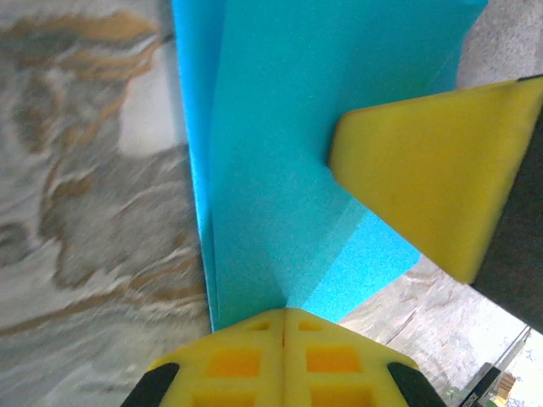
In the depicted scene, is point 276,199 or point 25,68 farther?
point 276,199

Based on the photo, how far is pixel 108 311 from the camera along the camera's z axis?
2.33 inches

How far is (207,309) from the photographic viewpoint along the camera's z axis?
7.4cm

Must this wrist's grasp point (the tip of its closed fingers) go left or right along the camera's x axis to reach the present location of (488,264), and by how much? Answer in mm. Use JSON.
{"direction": "right", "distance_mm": 35}

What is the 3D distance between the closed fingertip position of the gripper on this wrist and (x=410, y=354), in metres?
0.125

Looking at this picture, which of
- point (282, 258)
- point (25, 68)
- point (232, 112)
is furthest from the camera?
point (282, 258)

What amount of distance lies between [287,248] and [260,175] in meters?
0.023

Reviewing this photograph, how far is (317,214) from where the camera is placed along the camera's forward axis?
87 millimetres

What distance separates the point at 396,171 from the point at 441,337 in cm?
19.3

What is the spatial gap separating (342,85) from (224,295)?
0.055 m

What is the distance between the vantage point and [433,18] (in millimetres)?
88

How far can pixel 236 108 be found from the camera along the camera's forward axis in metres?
0.061

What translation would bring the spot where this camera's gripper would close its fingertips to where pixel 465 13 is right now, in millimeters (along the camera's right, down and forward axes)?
(55, -91, 4)

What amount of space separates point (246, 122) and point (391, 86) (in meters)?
0.045

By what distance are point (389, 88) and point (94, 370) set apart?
0.092 m

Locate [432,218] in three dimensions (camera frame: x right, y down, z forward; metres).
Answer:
(0.028, 0.003, 0.060)

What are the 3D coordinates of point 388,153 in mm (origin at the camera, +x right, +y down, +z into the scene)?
(23, -10, 67)

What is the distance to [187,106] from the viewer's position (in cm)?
5.6

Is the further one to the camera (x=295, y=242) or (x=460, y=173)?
(x=295, y=242)

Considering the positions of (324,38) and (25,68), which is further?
(324,38)

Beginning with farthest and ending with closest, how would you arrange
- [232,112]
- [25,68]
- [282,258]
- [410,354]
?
1. [410,354]
2. [282,258]
3. [232,112]
4. [25,68]

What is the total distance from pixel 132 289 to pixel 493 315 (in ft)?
1.137

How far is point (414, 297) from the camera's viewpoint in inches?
6.14

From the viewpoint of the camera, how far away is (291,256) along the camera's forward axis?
0.085 metres

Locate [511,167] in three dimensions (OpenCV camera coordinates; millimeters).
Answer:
(37, -6, 51)

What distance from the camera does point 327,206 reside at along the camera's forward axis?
88mm

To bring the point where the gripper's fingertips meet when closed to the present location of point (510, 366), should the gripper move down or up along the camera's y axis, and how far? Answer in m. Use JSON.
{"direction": "down", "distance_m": 0.215}
